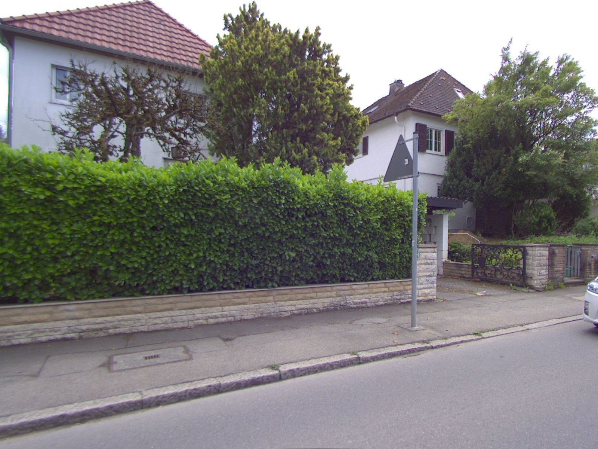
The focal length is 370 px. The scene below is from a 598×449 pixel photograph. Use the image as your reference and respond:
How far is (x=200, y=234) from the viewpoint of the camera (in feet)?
17.6

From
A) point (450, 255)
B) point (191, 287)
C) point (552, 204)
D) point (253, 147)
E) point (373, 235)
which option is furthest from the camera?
point (552, 204)

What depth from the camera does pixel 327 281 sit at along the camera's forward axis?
21.6ft

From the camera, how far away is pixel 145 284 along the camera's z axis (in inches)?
209

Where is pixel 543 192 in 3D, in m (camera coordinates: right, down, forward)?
(11.37, -1.42, 16.39)

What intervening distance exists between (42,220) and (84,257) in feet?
1.98

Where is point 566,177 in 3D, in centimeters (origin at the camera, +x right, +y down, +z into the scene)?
(1063, -180, 1393)

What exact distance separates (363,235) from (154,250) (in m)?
3.54

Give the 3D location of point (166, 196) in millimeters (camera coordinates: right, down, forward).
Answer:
(-1735, -348, 4991)

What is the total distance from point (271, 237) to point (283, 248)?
264mm

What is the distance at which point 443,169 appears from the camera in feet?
62.2

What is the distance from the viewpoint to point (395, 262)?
7.24 m

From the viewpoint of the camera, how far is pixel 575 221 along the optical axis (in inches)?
527

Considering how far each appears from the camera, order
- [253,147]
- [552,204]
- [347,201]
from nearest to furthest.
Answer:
1. [347,201]
2. [253,147]
3. [552,204]

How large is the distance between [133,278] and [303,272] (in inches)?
103

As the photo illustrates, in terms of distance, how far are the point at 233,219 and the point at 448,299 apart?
4.86 meters

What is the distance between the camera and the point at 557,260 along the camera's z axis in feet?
32.2

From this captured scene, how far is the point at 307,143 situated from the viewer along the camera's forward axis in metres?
10.0

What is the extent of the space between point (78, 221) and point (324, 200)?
11.4 ft

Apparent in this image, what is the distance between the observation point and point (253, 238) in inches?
228

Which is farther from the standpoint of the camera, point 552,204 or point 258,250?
point 552,204

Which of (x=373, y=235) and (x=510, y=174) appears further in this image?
(x=510, y=174)
